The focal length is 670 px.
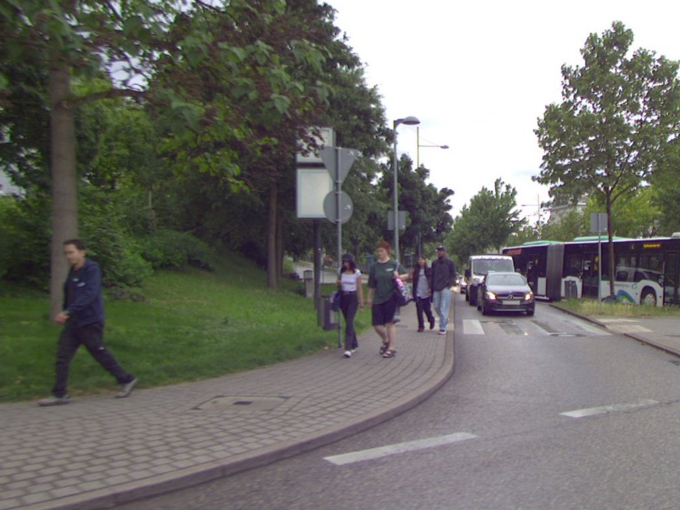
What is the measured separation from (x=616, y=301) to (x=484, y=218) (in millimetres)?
39438

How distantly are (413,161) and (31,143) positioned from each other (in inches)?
1119

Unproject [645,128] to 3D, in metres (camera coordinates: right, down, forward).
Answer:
(10.10, -4.05, 20.95)

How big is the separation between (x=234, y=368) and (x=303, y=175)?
36.0 ft

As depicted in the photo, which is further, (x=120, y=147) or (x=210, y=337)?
(x=120, y=147)

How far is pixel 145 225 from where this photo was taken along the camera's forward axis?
24345 mm

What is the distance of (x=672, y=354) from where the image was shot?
11.2 metres

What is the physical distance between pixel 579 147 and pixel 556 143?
1443mm

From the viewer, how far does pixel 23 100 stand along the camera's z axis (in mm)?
13476

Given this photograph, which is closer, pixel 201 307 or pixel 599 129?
pixel 201 307

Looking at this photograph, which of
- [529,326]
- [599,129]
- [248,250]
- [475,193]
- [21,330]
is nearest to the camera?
[21,330]

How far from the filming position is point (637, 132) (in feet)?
66.7

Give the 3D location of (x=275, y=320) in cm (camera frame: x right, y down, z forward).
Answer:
(-136, 139, 1499)

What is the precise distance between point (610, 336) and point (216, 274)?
16.0 metres

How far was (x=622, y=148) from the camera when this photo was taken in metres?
22.1

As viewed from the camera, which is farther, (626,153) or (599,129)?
(626,153)

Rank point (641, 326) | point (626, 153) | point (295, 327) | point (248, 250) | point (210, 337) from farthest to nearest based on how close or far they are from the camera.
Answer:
point (248, 250), point (626, 153), point (641, 326), point (295, 327), point (210, 337)

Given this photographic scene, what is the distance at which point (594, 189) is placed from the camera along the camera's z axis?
80.6 ft

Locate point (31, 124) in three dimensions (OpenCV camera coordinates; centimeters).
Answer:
(-596, -246, 1402)

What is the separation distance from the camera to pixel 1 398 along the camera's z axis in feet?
24.0

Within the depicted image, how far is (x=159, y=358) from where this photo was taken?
30.2ft

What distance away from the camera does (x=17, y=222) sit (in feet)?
46.5

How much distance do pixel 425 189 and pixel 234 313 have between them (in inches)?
1072
